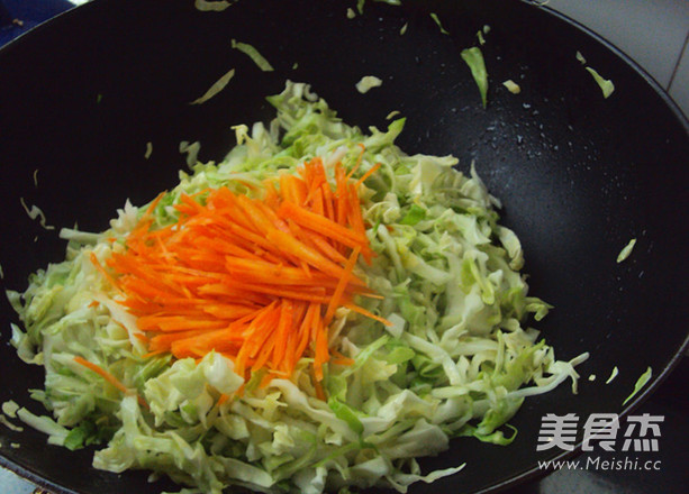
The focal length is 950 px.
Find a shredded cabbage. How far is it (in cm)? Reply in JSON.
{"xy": [477, 70], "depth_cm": 53.4}
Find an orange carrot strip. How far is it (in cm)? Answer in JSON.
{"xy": [341, 286], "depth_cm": 44.1}
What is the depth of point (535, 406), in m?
0.45
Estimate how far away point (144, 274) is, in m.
0.45
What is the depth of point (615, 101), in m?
0.48
